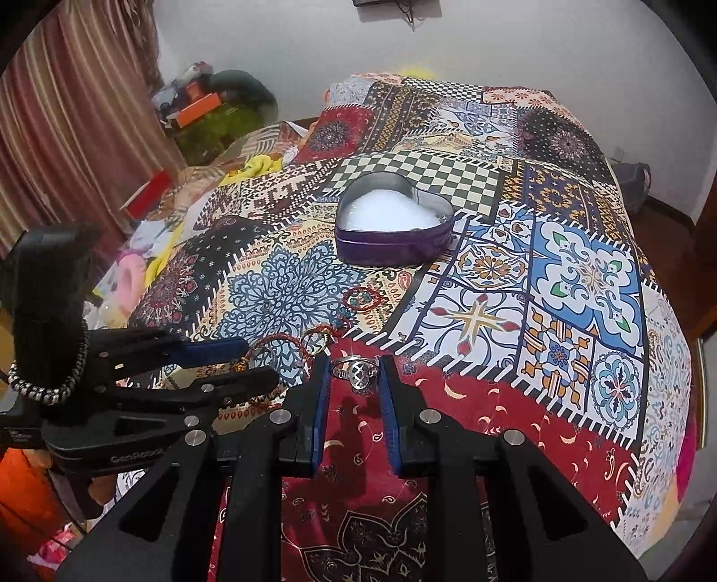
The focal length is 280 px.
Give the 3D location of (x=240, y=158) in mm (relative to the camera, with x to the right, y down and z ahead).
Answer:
(-453, -574, 993)

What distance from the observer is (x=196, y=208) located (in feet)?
1.40

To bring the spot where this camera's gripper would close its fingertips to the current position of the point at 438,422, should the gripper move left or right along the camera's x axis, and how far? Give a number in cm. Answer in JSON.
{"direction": "right", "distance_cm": 2.6}

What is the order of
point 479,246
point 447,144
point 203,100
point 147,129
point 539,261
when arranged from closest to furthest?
point 539,261 → point 479,246 → point 447,144 → point 203,100 → point 147,129

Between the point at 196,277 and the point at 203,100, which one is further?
the point at 203,100

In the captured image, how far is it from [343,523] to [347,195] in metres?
0.23

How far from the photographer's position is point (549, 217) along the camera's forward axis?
0.22 meters

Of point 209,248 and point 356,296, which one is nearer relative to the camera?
point 356,296

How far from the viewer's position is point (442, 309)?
0.17m

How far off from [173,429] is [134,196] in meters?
1.32

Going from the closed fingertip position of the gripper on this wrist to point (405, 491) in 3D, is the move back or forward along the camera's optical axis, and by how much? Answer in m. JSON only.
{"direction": "back", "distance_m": 0.031}

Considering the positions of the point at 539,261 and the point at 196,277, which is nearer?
the point at 539,261

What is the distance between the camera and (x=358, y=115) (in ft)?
1.88

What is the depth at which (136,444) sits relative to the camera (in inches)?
2.91

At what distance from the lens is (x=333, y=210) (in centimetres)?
29.7

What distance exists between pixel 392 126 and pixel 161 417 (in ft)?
2.19

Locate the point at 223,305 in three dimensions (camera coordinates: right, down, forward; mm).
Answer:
(-114, 9, 234)

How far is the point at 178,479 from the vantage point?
51mm

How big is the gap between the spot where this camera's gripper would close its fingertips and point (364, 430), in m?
0.03

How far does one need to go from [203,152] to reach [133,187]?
53.6cm

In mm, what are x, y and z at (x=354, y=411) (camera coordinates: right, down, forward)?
(3, 63, 143)

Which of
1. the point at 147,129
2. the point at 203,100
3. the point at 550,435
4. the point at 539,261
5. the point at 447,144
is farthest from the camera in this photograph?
the point at 147,129

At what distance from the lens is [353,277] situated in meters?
0.21

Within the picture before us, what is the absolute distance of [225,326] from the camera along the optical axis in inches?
8.79

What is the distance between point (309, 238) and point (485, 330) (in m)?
0.18

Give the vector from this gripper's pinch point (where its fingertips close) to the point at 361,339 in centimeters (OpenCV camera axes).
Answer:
(0.7, -0.9, 4.6)

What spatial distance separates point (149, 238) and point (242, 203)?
61.3cm
